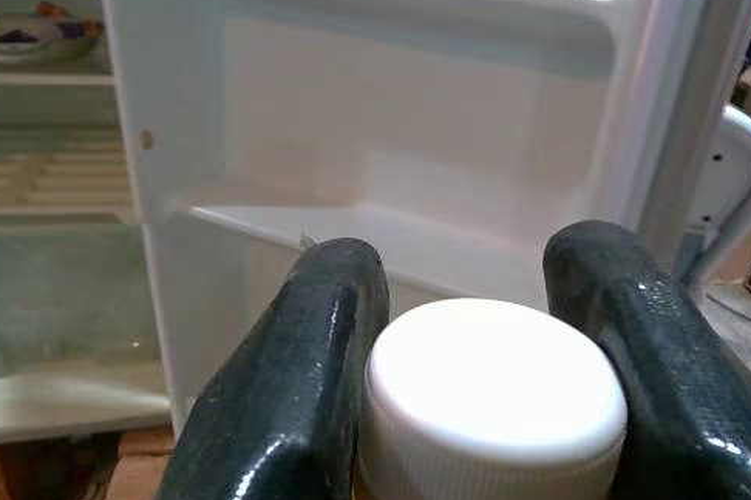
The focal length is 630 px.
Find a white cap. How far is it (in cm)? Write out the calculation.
Position in the image: (493, 431)
Edge pixels: (361, 433), (616, 458)
Size in pixels = √((616 − 361)² + (458 − 433)²) = 256 px
Actual size ≈ 2.6 cm
Depth = focal length × actual size / size in pixels = 630 × 2.6 / 256 = 6.4 cm
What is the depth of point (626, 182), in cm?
35.9
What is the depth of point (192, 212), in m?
0.50
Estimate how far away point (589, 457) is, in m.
0.06
